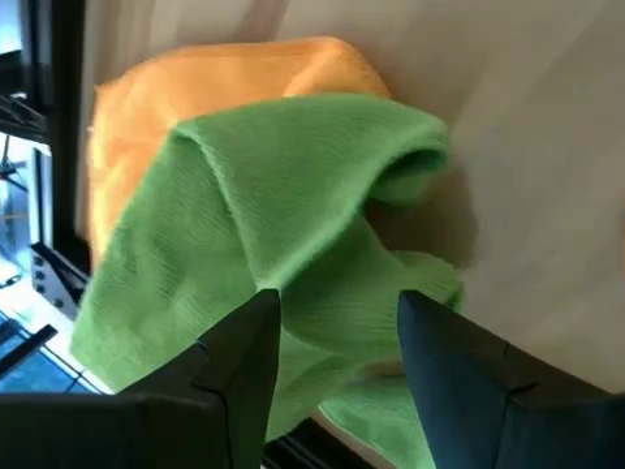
[request] distance from camera to the spot at pixel (x=339, y=60) in inches?
[reply] 5.7
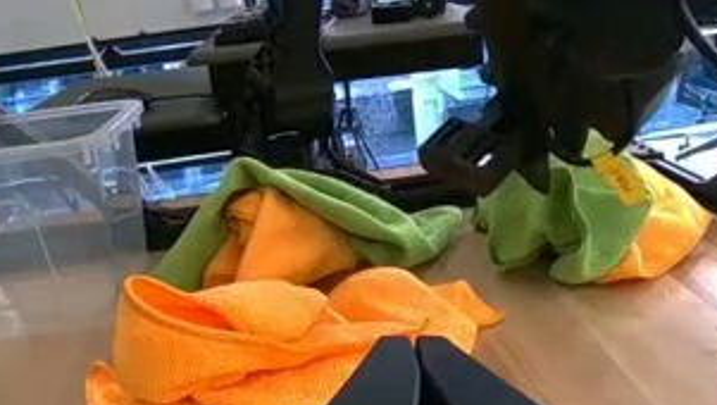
[request] distance from camera to the spot at pixel (x=72, y=241) in inches?
[reply] 23.1
